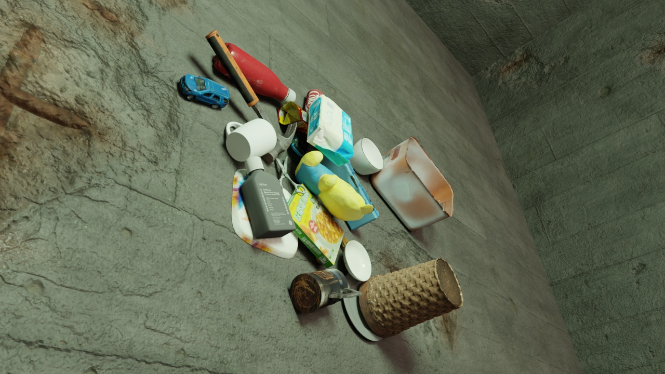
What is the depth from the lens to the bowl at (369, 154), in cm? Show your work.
Edge pixels: (365, 137), (365, 175)
Physical size across the view ~ 11.7 cm
Size in the image = 175 - 137 = 38 px
Focal length ~ 480 px
Depth = focal length * physical size / size in the image = 480 * 11.7 / 38 = 147.8 cm
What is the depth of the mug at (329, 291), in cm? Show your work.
Edge pixels: (290, 299), (347, 280)
Physical size across the view ~ 12.5 cm
Size in the image = sqrt((347 - 290)**2 + (299 - 280)**2) = 60 px
Depth = focal length * physical size / size in the image = 480 * 12.5 / 60 = 100.0 cm
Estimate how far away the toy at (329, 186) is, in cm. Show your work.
Edge pixels: (301, 158), (360, 219)
Physical size across the view ~ 21.0 cm
Size in the image = sqrt((360 - 301)**2 + (219 - 158)**2) = 85 px
Depth = focal length * physical size / size in the image = 480 * 21.0 / 85 = 118.6 cm
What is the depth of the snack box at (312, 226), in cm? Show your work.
Edge pixels: (289, 198), (338, 254)
Physical size across the view ~ 17.3 cm
Size in the image = sqrt((338 - 289)**2 + (254 - 198)**2) = 74 px
Depth = focal length * physical size / size in the image = 480 * 17.3 / 74 = 112.2 cm
